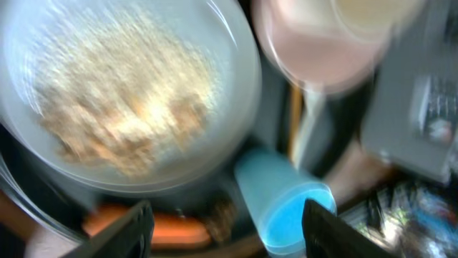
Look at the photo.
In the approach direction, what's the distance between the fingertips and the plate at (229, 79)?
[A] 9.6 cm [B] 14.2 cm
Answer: B
